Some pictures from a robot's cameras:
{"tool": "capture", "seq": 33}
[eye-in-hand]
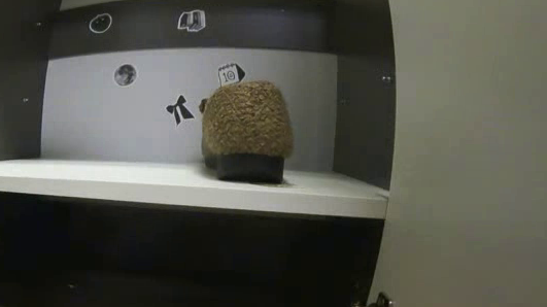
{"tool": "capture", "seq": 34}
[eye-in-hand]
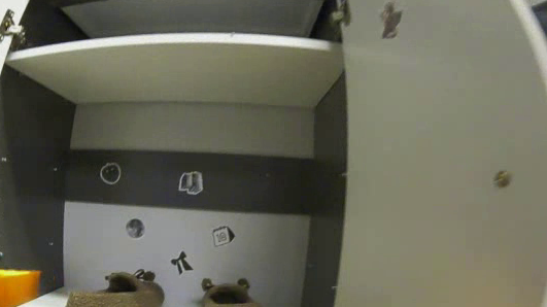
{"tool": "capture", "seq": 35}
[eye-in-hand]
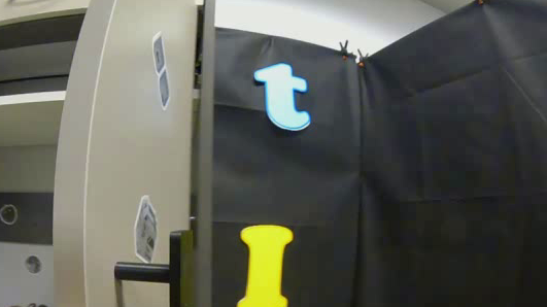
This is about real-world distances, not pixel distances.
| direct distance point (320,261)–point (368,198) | 30 centimeters |
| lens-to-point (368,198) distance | 115 centimeters |
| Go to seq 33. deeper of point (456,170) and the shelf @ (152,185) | The shelf @ (152,185) |
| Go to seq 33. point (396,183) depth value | 22 centimeters |
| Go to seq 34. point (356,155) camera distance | 35 centimeters |
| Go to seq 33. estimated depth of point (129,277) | 42 centimeters |
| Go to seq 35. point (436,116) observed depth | 92 centimeters |
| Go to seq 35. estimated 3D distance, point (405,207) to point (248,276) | 57 centimeters |
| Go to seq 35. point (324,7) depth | 163 centimeters |
